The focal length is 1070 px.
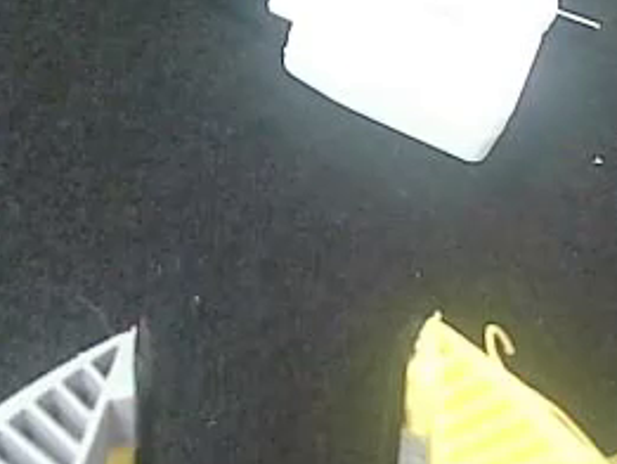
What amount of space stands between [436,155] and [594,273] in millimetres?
40

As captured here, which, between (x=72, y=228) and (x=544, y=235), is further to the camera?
(x=544, y=235)

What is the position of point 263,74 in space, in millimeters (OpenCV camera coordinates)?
(-10, -34, 231)

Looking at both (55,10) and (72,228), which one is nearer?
(72,228)

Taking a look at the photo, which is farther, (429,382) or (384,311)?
(384,311)

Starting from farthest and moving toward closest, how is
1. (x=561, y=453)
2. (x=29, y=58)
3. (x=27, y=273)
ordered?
(x=29, y=58) → (x=27, y=273) → (x=561, y=453)

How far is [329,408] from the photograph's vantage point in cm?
20.1

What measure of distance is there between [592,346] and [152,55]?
4.25 inches

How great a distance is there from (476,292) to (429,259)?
0.44 inches

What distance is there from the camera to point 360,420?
0.201m

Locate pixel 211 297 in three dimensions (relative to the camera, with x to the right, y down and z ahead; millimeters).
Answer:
(-19, 12, 205)

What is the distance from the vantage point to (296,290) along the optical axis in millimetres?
210

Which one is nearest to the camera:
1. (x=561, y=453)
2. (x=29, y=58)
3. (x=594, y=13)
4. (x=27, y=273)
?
(x=561, y=453)

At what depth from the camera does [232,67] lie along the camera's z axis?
0.230 metres

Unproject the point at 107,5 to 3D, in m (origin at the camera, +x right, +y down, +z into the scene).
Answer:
(-0.044, -0.049, 0.231)

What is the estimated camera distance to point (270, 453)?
0.194 m

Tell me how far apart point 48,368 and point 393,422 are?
0.064 m

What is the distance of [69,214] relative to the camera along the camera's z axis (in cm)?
20.6

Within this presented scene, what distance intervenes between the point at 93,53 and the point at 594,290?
0.377ft

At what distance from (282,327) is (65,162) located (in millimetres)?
54

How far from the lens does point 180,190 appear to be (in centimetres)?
21.4

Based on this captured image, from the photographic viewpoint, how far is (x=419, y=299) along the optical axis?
0.215 meters

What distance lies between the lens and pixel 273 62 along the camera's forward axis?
0.233 m
